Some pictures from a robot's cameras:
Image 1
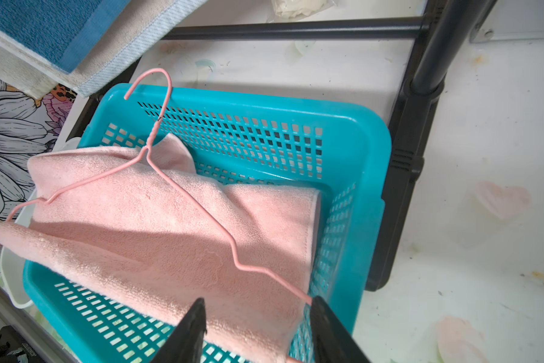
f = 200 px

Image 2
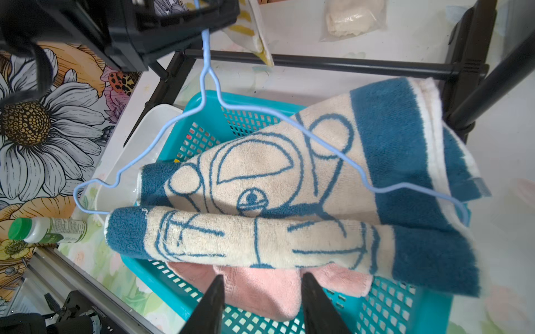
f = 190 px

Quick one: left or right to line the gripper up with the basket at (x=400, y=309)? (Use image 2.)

right

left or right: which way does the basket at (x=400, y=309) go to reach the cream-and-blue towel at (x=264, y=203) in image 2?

left

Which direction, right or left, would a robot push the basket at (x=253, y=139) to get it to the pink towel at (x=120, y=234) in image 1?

left

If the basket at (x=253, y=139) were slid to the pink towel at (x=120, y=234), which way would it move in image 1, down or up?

down

